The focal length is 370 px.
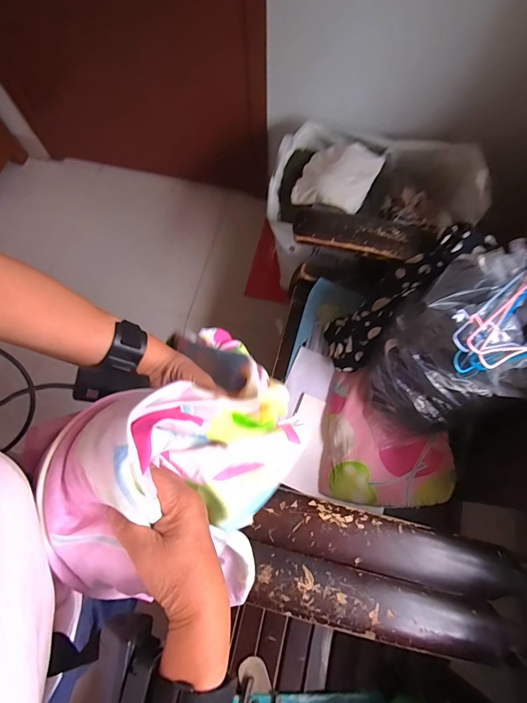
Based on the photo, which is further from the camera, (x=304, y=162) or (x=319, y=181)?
(x=304, y=162)

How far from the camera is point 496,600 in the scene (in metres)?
0.65

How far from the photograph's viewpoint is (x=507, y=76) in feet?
3.45

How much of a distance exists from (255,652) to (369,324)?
2.404ft

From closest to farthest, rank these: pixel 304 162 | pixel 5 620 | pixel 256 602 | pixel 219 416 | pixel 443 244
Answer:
1. pixel 5 620
2. pixel 219 416
3. pixel 256 602
4. pixel 443 244
5. pixel 304 162

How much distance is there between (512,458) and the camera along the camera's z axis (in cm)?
75.7

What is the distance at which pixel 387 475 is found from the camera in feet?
2.75

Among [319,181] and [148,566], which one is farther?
[319,181]

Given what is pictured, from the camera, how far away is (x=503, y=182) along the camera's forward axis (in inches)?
50.97

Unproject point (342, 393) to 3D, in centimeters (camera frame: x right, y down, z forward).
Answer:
(19.4, 10.3, 90.9)

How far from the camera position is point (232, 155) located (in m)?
1.69

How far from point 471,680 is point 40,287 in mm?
1016

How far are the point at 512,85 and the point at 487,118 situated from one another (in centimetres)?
9.8

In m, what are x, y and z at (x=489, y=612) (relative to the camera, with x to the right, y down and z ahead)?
(0.393, 0.455, 0.648)

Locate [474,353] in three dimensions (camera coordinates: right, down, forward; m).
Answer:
(0.329, 0.003, 0.579)

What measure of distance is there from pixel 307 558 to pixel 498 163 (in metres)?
1.38

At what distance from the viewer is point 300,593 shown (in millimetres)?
598

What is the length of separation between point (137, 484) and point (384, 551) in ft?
1.70

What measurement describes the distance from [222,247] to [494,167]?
3.221 ft

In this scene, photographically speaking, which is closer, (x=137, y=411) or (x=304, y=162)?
(x=137, y=411)

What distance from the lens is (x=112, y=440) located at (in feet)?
0.90

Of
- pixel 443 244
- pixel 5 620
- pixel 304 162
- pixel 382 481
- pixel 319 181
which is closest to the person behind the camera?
pixel 5 620

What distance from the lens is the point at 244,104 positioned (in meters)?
1.44
